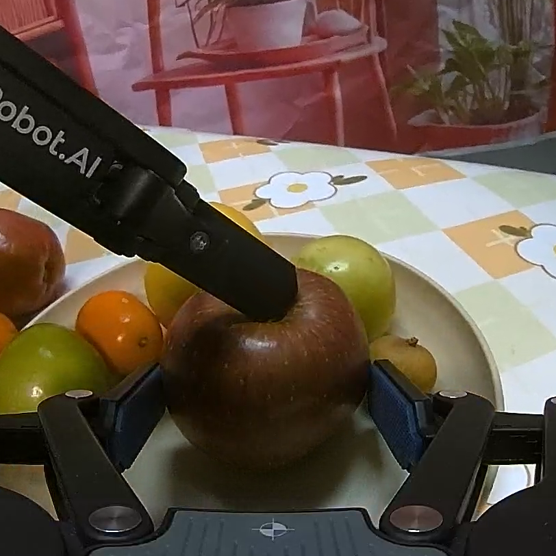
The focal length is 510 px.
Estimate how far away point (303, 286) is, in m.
0.133
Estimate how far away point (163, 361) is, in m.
0.131
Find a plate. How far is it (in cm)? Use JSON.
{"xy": [352, 470], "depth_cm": 15.8}
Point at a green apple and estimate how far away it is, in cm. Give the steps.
Position in the image: (345, 260)
Edges: (319, 238), (393, 315)
Span in pixels = sqrt((393 - 319)^2 + (315 - 238)^2) = 107 px
Physical span: about 4.2 cm
Distance = focal length * physical span / span in pixels = 510 * 4.2 / 107 = 20.0 cm
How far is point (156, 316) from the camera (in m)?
0.204
